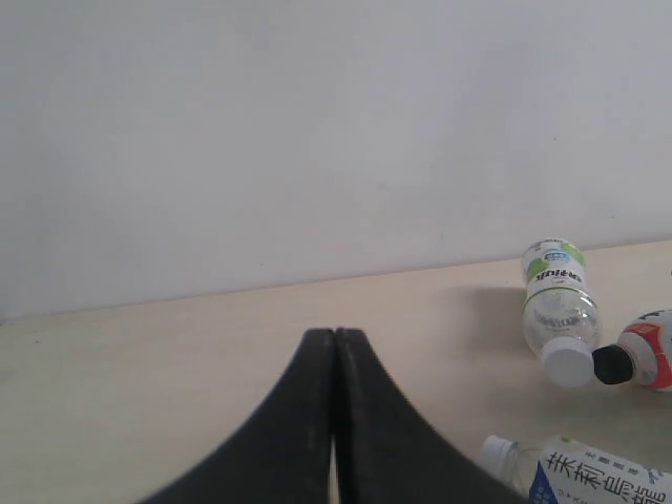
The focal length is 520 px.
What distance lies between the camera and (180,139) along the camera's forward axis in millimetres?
634

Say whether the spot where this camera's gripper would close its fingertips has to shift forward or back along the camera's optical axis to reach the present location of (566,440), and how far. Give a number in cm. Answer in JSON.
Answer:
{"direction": "forward", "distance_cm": 21.3}

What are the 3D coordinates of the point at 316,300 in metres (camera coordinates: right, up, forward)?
(-0.023, -0.094, 0.675)

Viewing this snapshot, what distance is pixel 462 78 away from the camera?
0.63 m

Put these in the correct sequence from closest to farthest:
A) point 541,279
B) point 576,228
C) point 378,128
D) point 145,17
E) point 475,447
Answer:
point 475,447 < point 541,279 < point 145,17 < point 378,128 < point 576,228

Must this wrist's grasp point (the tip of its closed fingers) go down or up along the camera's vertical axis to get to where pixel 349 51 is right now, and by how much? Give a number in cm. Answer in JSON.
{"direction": "up", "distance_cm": 24.0}

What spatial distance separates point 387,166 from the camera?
0.67 metres

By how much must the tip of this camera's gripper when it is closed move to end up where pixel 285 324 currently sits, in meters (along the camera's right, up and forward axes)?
(-0.061, -0.085, 0.506)

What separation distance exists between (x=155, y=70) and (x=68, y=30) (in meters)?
0.10

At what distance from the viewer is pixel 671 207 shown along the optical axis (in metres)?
0.73

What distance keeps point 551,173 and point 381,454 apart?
0.70m

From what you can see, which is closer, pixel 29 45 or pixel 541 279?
pixel 541 279

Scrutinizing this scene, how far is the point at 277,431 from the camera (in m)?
0.07

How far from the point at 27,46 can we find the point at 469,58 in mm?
505

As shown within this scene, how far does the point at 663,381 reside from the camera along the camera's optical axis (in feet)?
1.40

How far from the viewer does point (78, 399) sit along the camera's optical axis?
1.742 ft

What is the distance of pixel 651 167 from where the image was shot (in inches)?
27.72

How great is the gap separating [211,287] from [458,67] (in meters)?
0.43

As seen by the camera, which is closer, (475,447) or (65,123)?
(475,447)

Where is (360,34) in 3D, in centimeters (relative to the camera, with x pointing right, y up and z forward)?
(3.1, 22.6, 60.3)

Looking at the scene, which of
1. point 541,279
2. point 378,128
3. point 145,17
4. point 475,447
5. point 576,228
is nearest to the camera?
point 475,447

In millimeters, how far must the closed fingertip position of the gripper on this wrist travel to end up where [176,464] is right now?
375

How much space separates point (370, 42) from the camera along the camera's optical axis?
0.61m

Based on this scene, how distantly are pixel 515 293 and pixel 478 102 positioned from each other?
24.2 centimetres

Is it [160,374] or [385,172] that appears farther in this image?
[385,172]

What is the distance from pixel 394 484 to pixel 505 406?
435mm

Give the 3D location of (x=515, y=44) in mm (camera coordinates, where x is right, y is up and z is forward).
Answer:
(216, 220, 624)
